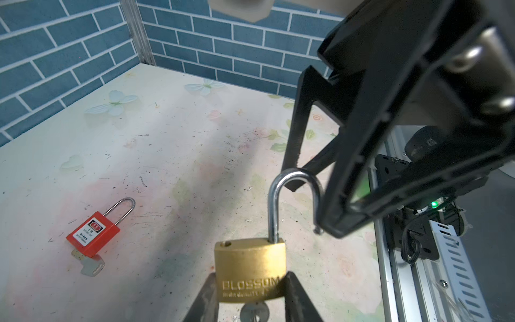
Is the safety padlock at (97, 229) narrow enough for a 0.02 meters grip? no
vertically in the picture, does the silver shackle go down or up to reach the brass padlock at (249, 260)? down
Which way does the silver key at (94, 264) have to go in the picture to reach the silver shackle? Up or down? up
